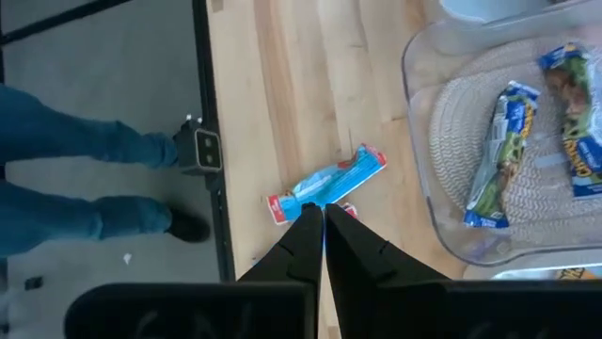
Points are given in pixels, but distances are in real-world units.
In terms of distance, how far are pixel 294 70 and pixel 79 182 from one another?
1.481m

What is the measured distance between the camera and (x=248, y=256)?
13.62 inches

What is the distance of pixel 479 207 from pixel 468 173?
39mm

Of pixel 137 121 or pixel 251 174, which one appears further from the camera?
pixel 137 121

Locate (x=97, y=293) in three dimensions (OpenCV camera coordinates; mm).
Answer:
(-22, 14, 34)

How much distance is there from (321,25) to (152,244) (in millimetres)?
1262

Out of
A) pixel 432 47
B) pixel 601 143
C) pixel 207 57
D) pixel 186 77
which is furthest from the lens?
pixel 186 77

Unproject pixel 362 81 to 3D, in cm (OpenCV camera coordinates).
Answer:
(6.9, -9.3, 33.2)

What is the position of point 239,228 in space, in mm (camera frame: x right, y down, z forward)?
(-68, 69, 352)

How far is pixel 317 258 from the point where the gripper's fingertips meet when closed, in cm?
4.2

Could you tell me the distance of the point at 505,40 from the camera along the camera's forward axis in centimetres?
28.6

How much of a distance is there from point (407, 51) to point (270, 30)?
16.0cm

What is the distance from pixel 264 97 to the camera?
1.178 feet

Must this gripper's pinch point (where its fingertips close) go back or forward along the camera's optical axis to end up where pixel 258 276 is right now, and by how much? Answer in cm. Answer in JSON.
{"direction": "back", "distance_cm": 4.9}

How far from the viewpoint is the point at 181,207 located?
1255mm

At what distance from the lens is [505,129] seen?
26.5 cm

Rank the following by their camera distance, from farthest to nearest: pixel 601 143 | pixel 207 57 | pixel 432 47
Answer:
pixel 207 57
pixel 432 47
pixel 601 143

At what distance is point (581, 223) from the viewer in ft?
0.871

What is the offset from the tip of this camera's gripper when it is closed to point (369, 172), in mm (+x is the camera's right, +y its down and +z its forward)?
(57, -14, 186)

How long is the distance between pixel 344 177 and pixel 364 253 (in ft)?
0.768

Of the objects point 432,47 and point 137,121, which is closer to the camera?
point 432,47

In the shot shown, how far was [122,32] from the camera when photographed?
1.474 metres

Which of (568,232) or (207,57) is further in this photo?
(207,57)

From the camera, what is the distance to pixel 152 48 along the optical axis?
1.416m

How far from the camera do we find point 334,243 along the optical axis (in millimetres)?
88

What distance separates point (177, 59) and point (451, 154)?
1363 mm

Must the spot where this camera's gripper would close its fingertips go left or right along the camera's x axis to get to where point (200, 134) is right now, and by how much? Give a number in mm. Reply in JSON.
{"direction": "left", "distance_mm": 115}
